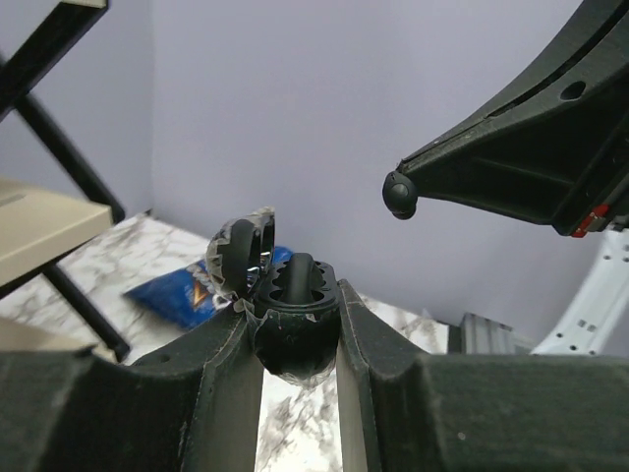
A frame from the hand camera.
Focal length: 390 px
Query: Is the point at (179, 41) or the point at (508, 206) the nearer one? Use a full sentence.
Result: Weighing the point at (179, 41) against the point at (508, 206) for camera distance, the nearer is the point at (508, 206).
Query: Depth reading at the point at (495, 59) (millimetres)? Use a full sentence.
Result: In this image, the depth of the point at (495, 59) is roughly 585 millimetres.
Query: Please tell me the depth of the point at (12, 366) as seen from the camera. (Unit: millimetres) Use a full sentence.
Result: The range from the camera to the point at (12, 366) is 34 millimetres.
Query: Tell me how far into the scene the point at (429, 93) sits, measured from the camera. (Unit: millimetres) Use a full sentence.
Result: Along the camera's viewing axis, the point at (429, 93) is 633 millimetres out.
